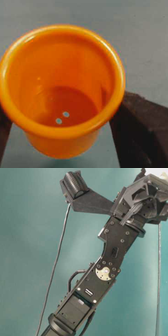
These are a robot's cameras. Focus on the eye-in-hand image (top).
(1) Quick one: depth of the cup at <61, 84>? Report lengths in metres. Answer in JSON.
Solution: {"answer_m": 0.159}
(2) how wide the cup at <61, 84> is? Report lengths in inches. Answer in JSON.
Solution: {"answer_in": 2.1}
